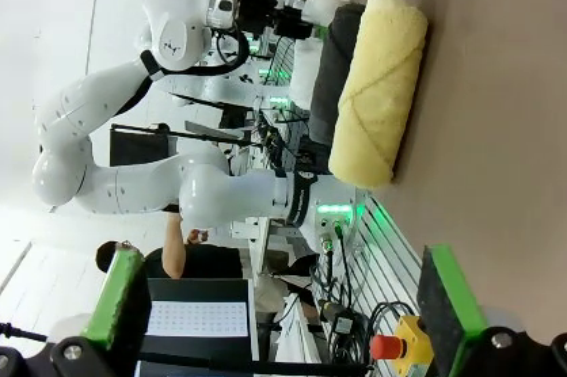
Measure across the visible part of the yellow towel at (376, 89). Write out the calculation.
Physical span ≈ 8.1 cm
Edge pixels: (346, 82), (413, 99)
Span in pixels = √((413 − 346)² + (99 − 82)²) = 69 px
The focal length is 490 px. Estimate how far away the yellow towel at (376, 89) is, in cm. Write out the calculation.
Distance = focal length × physical span / span in pixels = 490 × 8.1 / 69 = 57.5 cm
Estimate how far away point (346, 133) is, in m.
0.577
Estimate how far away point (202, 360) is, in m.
0.731
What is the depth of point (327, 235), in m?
1.114
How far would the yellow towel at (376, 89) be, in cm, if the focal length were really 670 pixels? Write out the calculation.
Distance = focal length × physical span / span in pixels = 670 × 8.1 / 69 = 78.7 cm
